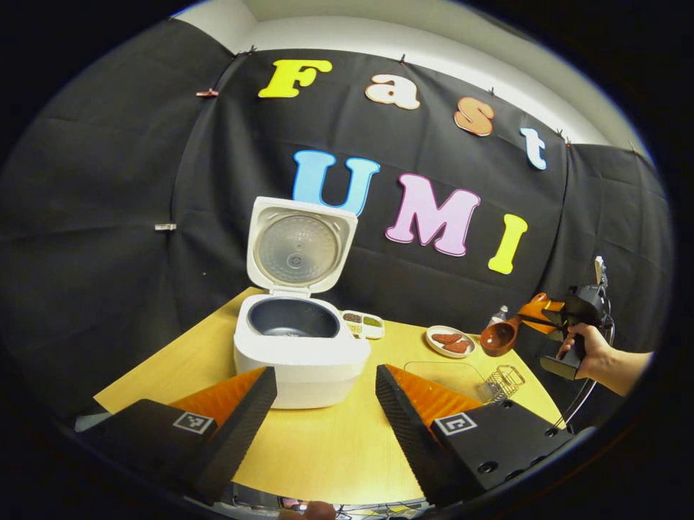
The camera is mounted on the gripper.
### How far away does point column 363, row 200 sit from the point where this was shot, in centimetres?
85.0

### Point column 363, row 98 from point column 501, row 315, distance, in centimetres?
115.3

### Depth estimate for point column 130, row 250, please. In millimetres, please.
565

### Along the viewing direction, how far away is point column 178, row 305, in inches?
33.7

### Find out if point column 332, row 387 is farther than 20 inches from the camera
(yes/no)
No

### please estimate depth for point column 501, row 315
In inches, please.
30.8

